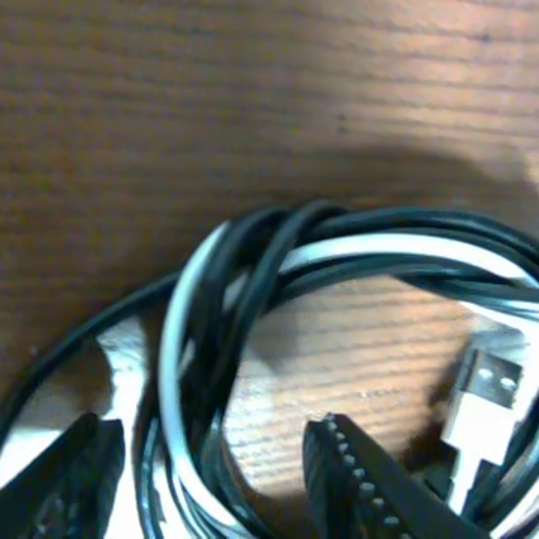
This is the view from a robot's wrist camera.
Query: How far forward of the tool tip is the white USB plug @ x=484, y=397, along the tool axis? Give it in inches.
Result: 0.9 in
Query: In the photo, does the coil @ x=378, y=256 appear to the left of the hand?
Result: no
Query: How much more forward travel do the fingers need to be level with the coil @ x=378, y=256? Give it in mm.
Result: 16 mm
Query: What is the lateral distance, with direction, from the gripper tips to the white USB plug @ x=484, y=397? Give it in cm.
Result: right by 6.8 cm
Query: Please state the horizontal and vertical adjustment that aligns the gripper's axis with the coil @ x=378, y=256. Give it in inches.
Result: right by 1.3 in, up by 1.3 in
